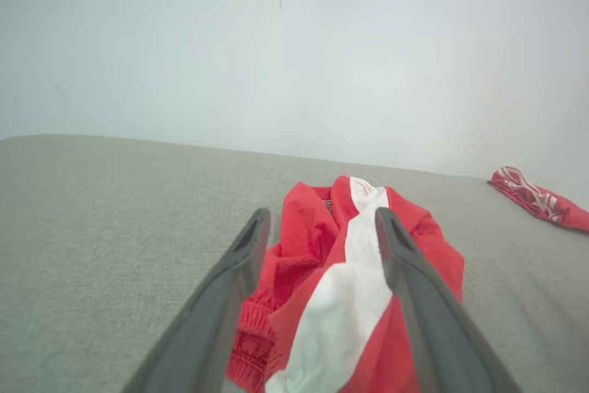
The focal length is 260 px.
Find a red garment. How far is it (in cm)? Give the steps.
Pixel: (548, 206)
Endpoints: (549, 221), (563, 197)
Size in the image = √((563 − 549)² + (221 − 197)²) = 28 px
Actual size ≈ 4.9 cm
Distance = focal length × actual size ÷ size in the image = 260 × 4.9 ÷ 28 = 45.5 cm
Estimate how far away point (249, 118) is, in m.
0.61
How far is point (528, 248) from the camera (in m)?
0.36
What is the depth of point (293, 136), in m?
0.65
